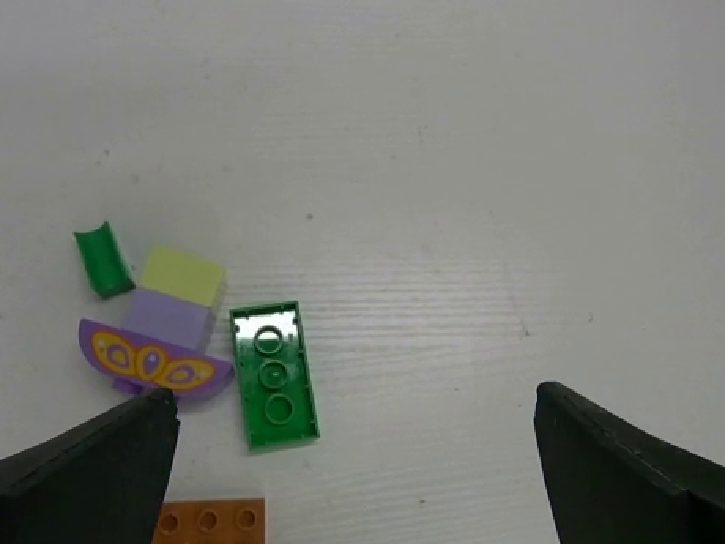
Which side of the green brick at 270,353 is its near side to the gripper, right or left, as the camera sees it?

Right

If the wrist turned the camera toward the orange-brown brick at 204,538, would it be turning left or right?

Left

